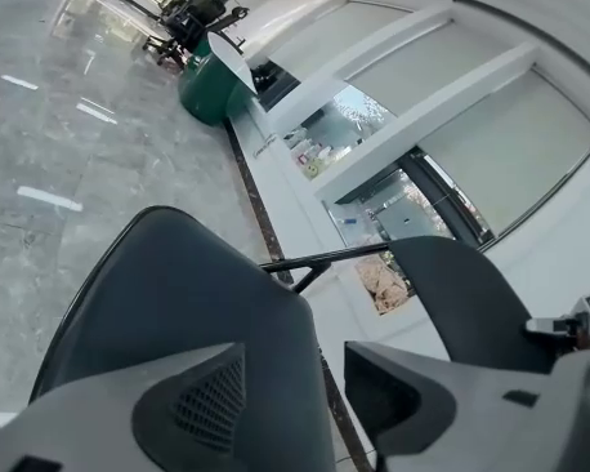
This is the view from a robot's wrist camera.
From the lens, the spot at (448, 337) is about 9.5 inches away.
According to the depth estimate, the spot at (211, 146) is 58.2 inches from the camera.
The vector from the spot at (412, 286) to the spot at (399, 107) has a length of 54.0 inches.
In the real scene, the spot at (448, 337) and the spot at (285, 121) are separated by 74.4 inches, point to point.
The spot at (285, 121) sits 65.2 inches from the camera.
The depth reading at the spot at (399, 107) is 44.5 inches.
